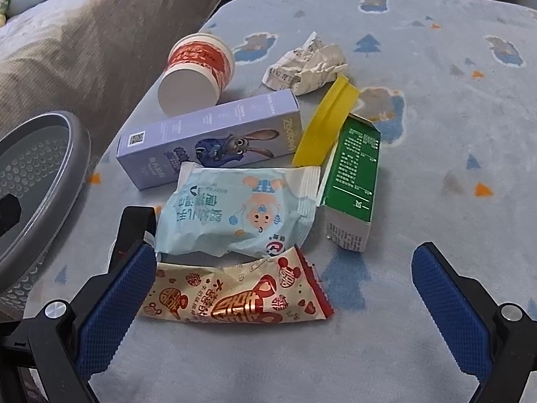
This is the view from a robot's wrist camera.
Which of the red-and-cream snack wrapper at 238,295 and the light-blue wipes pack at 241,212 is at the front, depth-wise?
The red-and-cream snack wrapper sits closer.
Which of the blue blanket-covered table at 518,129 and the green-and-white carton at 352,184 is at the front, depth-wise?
The green-and-white carton sits closer.
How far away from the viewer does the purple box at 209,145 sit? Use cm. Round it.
24 cm, roughly.
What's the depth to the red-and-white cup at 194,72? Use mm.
247 mm or so.
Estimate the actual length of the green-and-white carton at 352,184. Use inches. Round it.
I'd put the green-and-white carton at 352,184 at 4 in.
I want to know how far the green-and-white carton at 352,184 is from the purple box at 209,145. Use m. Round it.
It's about 0.12 m.
